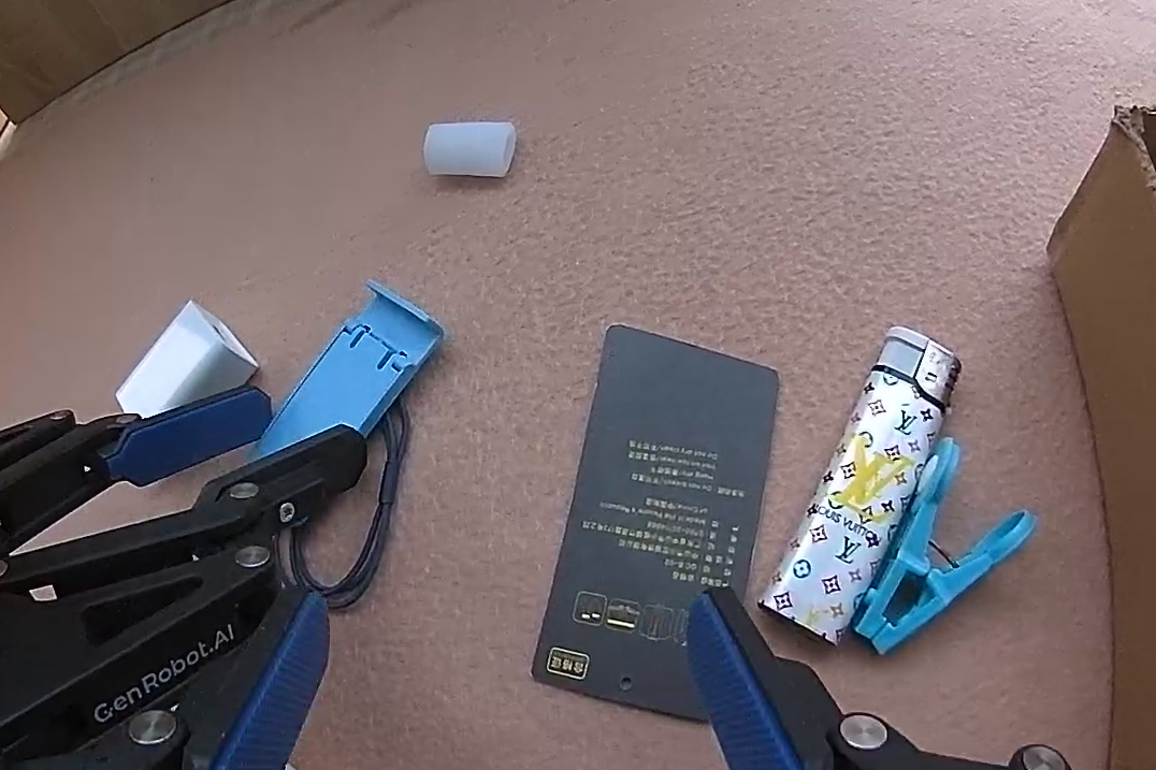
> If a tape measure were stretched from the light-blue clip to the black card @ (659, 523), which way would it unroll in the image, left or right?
Left.
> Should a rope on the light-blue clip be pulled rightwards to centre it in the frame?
No.
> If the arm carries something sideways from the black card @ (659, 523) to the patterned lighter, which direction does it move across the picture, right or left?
Right.
